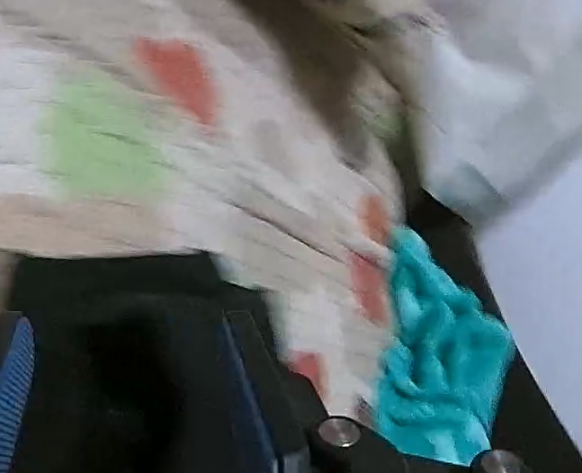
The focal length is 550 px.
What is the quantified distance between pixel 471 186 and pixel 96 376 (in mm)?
648

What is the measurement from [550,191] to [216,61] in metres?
0.668

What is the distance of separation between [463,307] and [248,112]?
14.77 inches

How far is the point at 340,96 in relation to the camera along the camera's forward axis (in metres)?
0.642

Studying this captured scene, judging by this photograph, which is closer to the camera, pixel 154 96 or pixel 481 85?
pixel 154 96

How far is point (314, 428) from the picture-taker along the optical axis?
0.280ft

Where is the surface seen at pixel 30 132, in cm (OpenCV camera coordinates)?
(-12.4, -5.0, 24.0)

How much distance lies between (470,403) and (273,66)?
0.428 m

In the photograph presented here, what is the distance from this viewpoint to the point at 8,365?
0.091 metres

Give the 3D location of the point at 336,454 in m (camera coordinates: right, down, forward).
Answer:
(0.008, 0.032, 0.079)

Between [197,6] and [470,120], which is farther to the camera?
[470,120]

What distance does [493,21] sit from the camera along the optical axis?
67.0 centimetres

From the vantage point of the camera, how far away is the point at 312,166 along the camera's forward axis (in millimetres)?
552

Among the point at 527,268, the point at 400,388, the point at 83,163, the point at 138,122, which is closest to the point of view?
the point at 83,163

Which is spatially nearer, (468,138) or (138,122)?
(138,122)

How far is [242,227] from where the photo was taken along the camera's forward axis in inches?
15.96

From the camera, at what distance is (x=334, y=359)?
1.634 feet

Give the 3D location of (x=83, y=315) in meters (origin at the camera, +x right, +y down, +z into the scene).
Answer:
(-0.092, 0.037, 0.235)

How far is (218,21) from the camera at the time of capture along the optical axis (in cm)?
43.4

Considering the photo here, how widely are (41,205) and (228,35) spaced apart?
270 mm

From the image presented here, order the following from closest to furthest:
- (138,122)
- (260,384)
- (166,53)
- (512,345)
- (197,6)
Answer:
(260,384)
(138,122)
(166,53)
(197,6)
(512,345)

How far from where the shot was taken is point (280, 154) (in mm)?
496

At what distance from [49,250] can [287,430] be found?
7.24 inches
